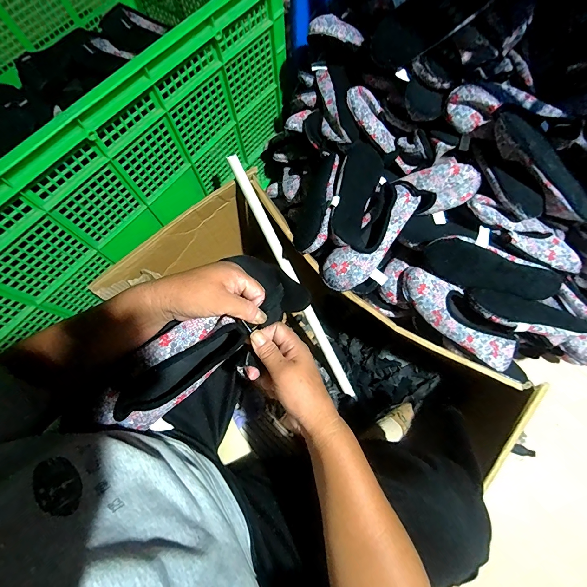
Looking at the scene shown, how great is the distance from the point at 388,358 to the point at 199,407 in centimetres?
49.9

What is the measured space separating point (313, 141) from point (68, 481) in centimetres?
75.0

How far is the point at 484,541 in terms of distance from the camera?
1.105 feet

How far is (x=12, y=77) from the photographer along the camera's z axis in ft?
2.772

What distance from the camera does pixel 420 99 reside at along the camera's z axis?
0.641m

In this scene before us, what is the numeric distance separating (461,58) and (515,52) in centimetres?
20.0

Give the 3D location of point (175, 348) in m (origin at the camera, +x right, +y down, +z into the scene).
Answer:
(-0.136, 0.063, 0.366)

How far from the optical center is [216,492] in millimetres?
381

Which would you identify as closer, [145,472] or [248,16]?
[145,472]

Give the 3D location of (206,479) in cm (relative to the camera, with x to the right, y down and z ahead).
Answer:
(-10.6, 22.7, 38.7)

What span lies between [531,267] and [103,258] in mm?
872

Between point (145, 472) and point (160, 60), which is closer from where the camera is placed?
point (145, 472)

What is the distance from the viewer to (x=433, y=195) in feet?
2.095

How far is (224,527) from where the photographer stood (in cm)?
33.0

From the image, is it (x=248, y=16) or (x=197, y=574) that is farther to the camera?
(x=248, y=16)

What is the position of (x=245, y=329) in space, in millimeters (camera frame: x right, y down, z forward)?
(-55, 41, 364)

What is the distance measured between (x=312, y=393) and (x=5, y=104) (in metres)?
1.055

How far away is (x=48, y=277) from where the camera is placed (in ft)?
2.046

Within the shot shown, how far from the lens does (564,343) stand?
2.222ft

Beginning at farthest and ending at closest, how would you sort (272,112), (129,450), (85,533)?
1. (272,112)
2. (129,450)
3. (85,533)

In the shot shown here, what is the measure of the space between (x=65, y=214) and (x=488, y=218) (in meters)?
0.806

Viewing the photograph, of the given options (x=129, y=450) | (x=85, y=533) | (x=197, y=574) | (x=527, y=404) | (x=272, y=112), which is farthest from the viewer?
(x=272, y=112)

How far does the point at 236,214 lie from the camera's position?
0.797 meters
